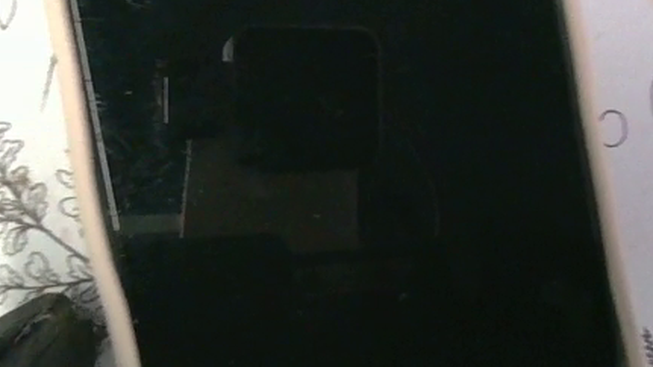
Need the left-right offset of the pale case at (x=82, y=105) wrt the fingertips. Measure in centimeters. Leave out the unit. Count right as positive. -5
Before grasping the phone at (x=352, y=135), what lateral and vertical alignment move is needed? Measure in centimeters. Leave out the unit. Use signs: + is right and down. -1, -2
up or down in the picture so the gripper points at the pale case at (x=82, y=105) up
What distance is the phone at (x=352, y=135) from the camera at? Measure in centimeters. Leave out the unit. 10
